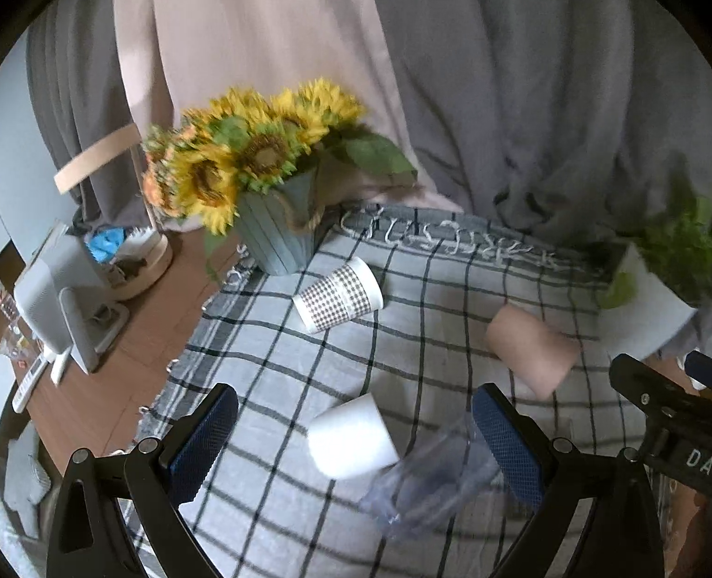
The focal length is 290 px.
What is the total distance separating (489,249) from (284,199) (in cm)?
31.6

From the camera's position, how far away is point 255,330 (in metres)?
0.353

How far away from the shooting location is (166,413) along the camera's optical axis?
0.266 metres

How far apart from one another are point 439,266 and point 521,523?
0.363 metres

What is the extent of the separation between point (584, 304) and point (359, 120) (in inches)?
17.53

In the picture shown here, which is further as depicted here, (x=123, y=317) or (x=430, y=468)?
(x=123, y=317)

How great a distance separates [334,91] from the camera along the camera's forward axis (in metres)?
0.268

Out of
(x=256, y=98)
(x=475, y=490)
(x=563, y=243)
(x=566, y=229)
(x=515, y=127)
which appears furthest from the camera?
(x=563, y=243)

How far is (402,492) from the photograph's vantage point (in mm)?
212

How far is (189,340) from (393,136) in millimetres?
413

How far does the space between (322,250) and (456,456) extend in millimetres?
358

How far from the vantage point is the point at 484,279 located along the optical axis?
15.65 inches

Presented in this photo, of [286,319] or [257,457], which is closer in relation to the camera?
[257,457]

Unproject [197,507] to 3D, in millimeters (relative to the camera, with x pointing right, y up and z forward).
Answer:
(-162, -218, 193)

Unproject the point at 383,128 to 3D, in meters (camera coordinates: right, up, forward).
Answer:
(0.039, 0.233, 0.368)

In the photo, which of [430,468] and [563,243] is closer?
[430,468]

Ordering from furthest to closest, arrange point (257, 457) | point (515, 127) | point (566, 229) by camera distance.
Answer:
1. point (566, 229)
2. point (515, 127)
3. point (257, 457)

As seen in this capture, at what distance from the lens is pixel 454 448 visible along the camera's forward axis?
0.236 meters

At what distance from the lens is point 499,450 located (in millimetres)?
77

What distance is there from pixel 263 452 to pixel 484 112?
0.468m

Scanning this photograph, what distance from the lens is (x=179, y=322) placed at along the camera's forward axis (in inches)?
14.72

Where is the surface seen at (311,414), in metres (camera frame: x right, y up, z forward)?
(-0.046, -0.129, 0.272)

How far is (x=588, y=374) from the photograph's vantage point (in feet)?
0.889
